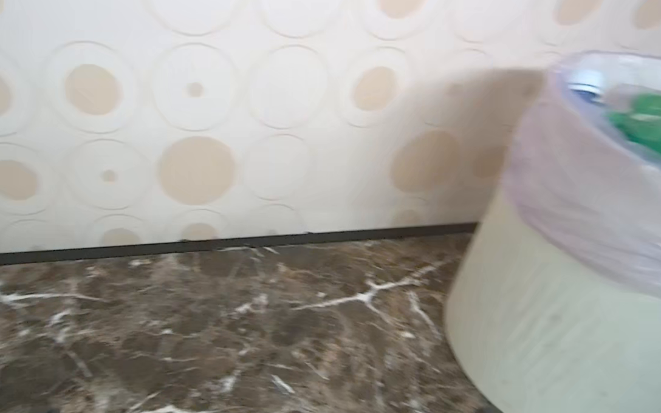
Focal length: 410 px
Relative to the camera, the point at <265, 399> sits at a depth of 43 cm.
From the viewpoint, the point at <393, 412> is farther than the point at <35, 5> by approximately 11 cm.
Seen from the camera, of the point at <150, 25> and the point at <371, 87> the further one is the point at <371, 87>.
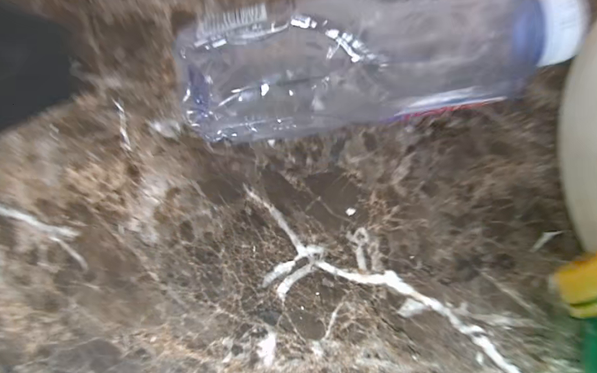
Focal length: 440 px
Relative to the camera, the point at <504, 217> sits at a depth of 22 cm.
